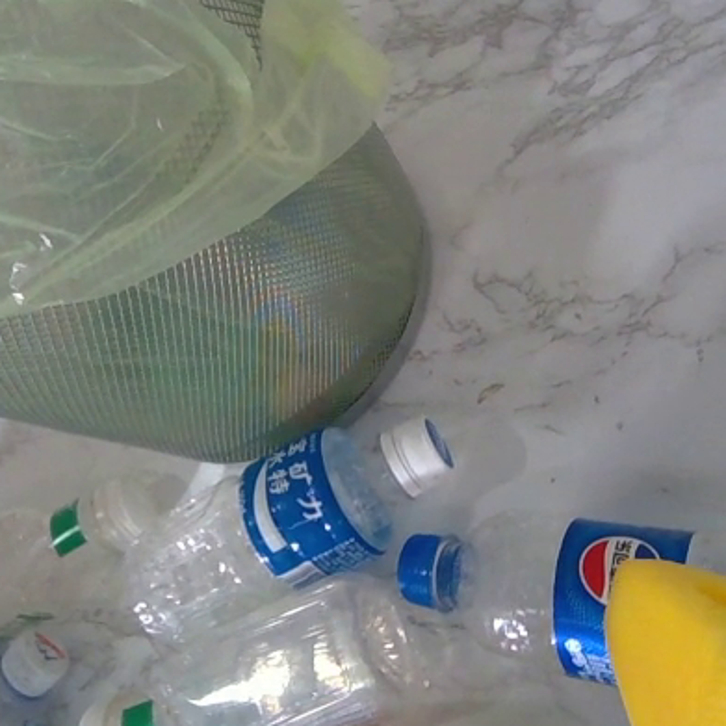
**left/right distance from the fingertips to the blue-labelled bottle at [316, 513]
[meters]**
right by 0.010 meters

**Along the approach axis, how far is the blue-labelled bottle at [316, 513] ahead of the jaws? [meters]**
0.175 meters

